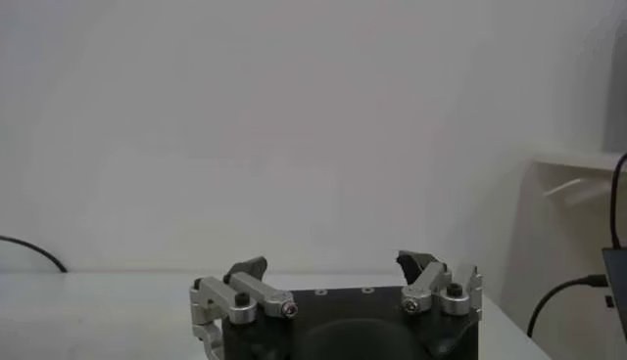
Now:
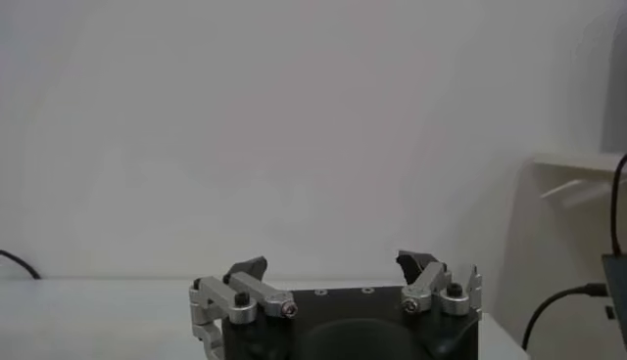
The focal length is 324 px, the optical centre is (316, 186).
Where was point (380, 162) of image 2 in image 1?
[391, 161]
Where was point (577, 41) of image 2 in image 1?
[580, 47]
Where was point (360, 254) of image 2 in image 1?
[371, 249]
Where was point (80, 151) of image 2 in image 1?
[105, 150]
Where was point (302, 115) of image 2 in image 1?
[317, 117]
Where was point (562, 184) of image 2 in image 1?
[565, 182]
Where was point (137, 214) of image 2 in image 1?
[158, 210]
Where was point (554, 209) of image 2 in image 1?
[557, 206]
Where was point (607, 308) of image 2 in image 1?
[607, 298]
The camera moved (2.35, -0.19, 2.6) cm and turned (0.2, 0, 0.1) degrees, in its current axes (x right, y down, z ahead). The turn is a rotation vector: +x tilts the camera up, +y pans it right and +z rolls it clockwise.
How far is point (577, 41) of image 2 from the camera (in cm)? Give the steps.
Match in image 1: (580, 47)
Lens distortion: small
Without the rotation = (580, 47) rotated by (-0.2, 0, -0.1) degrees = (579, 48)
Disparity in y = 48 - 41 = 7 px, too small to triangulate
Estimated depth ≈ 48.3 cm
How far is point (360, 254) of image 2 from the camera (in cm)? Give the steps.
Match in image 1: (371, 249)
Lens distortion: small
Without the rotation = (371, 249) rotated by (-0.2, 0, -0.1) degrees = (371, 250)
Disparity in x = 371 - 360 = 11 px
Pixels from centre = 371 - 316 = 55 px
Depth = (focal length × move right - pixels from centre × move ahead) / disparity = (324 × 2.35 - 55 × 2.6) / 11 = (761.4 - 143) / 11 = 618.4 / 11 = 56.2 cm
